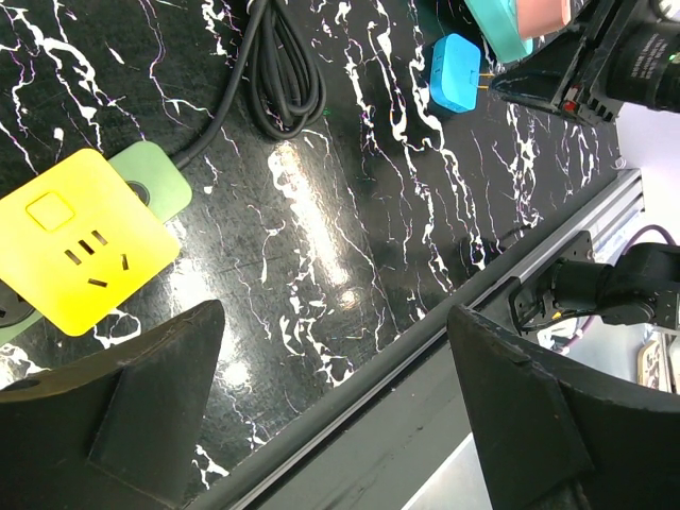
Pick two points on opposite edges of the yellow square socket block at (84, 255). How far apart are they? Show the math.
True size ~ 5.8 cm
Opposite edges: (26, 185), (122, 301)
Apparent size = sqrt((122 - 26)**2 + (301 - 185)**2) = 151 px
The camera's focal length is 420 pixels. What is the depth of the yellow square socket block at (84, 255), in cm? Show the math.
Distance from the camera = focal length * true size / apparent size = 420 * 5.8 / 151 = 16.1 cm
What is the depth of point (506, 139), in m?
0.478
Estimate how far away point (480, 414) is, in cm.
11.6
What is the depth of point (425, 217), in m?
0.411
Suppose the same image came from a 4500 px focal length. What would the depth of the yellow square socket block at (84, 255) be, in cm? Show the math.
Distance from the camera = focal length * true size / apparent size = 4500 * 5.8 / 151 = 172.8 cm
